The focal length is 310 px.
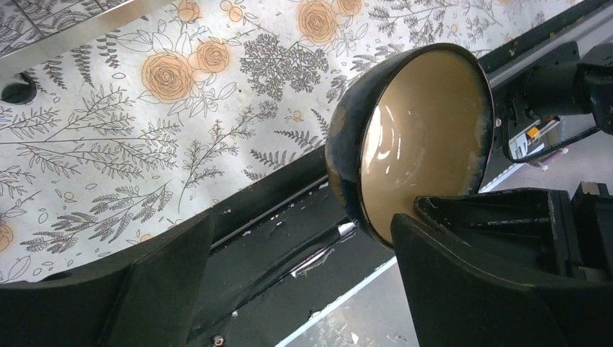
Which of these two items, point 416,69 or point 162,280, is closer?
point 162,280

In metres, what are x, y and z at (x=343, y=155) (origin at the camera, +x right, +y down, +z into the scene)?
(0.018, -0.011, 0.157)

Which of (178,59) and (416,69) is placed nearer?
(416,69)

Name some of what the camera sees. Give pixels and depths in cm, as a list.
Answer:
- floral tabletop [144, 108]: 25.1 cm

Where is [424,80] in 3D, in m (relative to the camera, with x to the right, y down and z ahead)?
(0.072, -0.060, 0.192)

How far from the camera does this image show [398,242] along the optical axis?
139mm

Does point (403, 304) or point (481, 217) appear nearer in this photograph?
point (481, 217)

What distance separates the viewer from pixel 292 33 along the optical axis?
0.288 metres

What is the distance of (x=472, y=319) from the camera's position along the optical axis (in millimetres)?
78

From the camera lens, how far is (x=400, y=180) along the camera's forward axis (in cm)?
22.7

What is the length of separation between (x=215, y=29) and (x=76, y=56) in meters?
0.106

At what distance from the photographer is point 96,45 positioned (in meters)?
0.234

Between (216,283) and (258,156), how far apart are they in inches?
4.90

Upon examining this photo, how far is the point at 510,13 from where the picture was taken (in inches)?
15.22

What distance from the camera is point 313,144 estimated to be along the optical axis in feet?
1.013

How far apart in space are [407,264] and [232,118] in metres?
0.205

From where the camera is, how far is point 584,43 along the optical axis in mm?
442

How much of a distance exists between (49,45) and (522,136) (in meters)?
0.501
